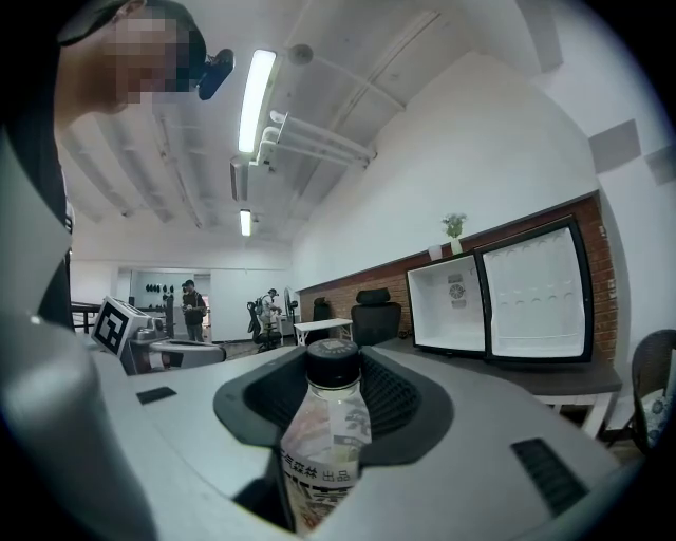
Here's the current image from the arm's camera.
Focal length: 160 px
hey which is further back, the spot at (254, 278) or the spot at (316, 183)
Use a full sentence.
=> Between the spot at (254, 278) and the spot at (316, 183), the object deeper in the scene is the spot at (254, 278).
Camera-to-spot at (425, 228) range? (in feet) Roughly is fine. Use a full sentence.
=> The range from the camera to the spot at (425, 228) is 4ft.
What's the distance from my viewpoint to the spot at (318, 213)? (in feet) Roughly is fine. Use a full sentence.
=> The range from the camera to the spot at (318, 213) is 11ft.
